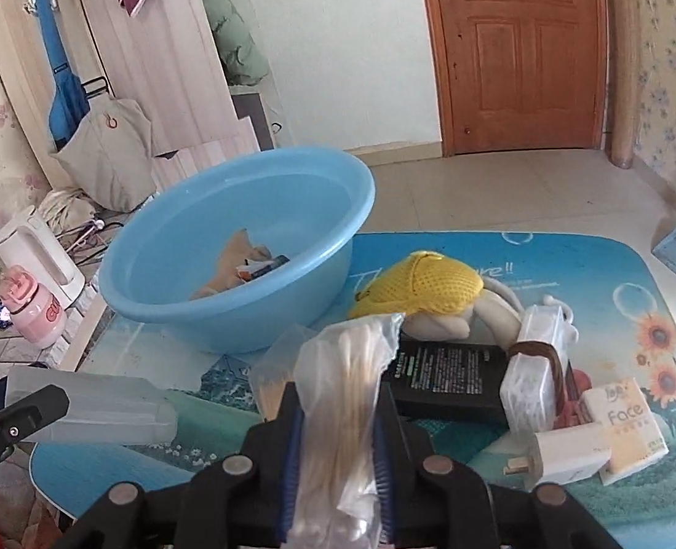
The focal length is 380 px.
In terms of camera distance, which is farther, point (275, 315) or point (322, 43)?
point (322, 43)

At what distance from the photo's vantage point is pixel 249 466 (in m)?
0.07

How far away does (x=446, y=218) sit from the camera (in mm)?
1290

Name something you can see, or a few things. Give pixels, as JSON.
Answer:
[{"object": "table", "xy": [650, 501]}]

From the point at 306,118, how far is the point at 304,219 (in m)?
1.33

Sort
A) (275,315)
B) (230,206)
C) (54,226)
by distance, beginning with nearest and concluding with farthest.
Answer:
1. (275,315)
2. (230,206)
3. (54,226)

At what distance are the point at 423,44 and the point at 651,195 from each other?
45.55 inches

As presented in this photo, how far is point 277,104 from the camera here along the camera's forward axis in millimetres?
1507

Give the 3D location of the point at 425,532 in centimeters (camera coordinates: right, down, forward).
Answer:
(1.8, 5.1, 6.1)

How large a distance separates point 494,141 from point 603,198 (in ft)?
1.89

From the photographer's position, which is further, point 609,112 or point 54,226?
point 609,112

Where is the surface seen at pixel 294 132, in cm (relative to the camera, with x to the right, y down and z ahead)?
(-19.1, -63.6, 160.1)

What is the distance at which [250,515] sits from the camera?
6.3 centimetres

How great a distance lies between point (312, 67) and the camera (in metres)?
1.41

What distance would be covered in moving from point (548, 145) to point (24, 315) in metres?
2.02

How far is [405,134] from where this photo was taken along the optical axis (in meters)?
1.60

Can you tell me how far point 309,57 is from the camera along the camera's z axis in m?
1.37

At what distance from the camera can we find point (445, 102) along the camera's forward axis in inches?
58.25
